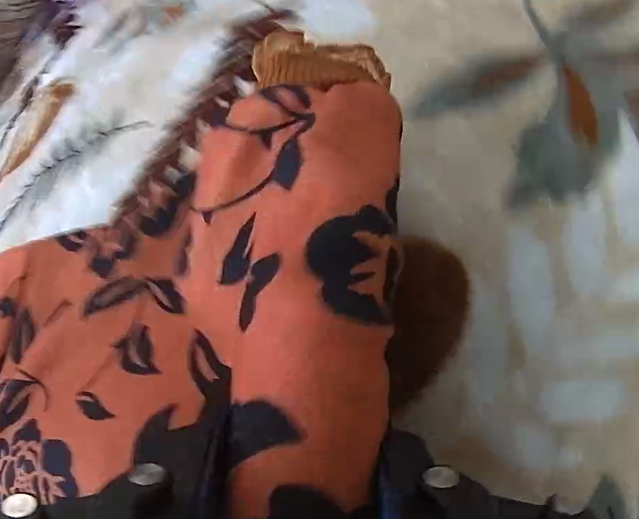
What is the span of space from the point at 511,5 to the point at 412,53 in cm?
6.4

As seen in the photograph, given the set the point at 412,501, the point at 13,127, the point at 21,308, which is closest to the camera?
the point at 412,501

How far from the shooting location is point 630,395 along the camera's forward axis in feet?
0.337

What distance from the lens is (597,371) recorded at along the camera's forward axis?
0.364 ft

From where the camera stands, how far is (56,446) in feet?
0.422

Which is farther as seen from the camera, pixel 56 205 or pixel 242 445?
pixel 56 205

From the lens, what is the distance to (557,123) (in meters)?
0.151

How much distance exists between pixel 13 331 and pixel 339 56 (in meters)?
0.190

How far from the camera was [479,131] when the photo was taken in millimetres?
165

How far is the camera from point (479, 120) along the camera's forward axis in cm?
16.6

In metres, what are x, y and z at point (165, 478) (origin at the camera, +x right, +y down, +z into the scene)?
(-0.030, 0.043, 0.074)

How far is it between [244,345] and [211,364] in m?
0.029

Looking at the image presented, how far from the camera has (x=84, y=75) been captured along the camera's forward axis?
37.8 cm

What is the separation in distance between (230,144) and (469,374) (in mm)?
104

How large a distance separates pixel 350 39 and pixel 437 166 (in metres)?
0.105

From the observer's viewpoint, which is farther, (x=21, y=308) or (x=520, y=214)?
(x=21, y=308)

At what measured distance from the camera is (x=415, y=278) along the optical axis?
0.493ft

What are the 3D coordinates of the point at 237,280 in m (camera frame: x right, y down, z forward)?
(-0.023, 0.006, 0.121)

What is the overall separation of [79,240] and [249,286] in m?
0.120

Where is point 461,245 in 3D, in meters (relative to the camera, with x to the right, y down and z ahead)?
(0.051, -0.005, 0.149)

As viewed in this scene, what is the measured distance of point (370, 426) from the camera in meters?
0.090

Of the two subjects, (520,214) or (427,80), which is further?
(427,80)

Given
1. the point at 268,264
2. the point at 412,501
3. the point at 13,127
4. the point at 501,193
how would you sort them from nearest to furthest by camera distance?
the point at 412,501 → the point at 268,264 → the point at 501,193 → the point at 13,127
